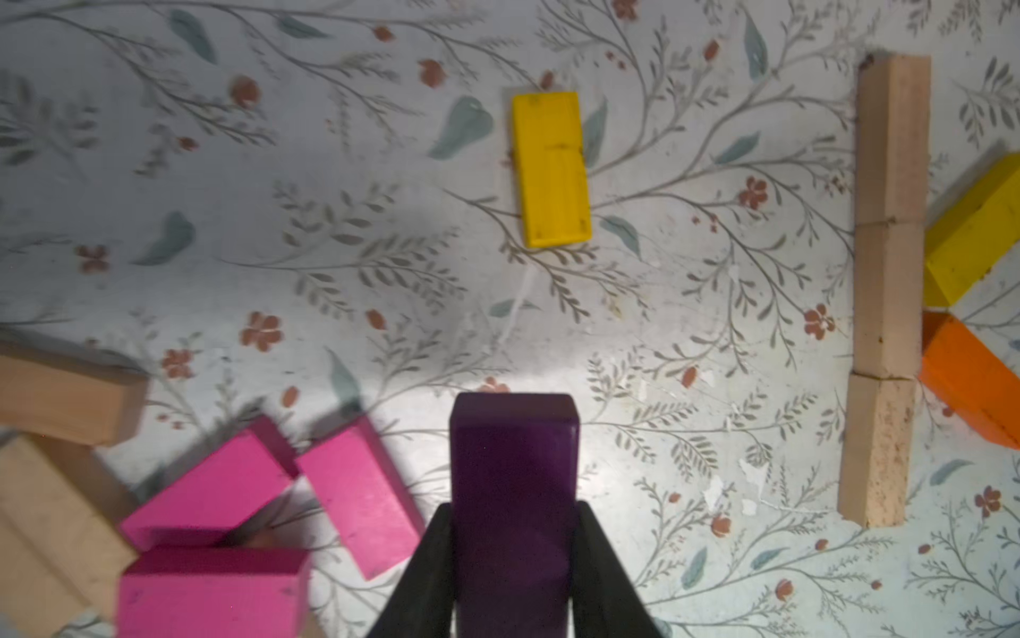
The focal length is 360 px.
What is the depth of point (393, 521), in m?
0.153
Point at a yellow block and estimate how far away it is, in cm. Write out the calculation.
Pixel: (547, 114)
Edge pixels: (518, 172), (584, 165)
Span in pixels = sqrt((584 - 518)^2 + (172 - 165)^2) = 66 px
Real span ≈ 2.9 cm
Distance = focal length * real span / span in pixels = 360 * 2.9 / 66 = 15.8 cm
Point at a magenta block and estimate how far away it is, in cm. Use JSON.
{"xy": [348, 468], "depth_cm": 14.9}
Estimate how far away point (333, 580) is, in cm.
16.5
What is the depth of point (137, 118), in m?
0.143
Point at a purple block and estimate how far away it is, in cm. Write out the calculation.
Pixel: (515, 435)
Edge pixels: (452, 515), (576, 515)
Span in pixels = 576 - 452 = 124 px
Real span ≈ 2.5 cm
Distance = focal length * real span / span in pixels = 360 * 2.5 / 124 = 7.3 cm
